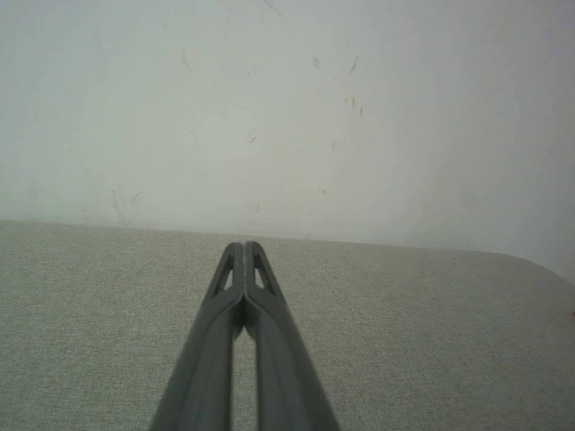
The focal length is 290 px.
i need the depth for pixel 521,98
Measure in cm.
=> 56.6 cm.
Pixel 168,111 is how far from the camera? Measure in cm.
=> 44.8 cm.
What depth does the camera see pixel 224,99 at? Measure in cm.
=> 45.8 cm.
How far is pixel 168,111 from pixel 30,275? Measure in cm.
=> 30.3 cm.
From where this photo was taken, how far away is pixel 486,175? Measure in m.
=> 0.635 m.
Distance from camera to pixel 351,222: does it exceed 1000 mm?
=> No.
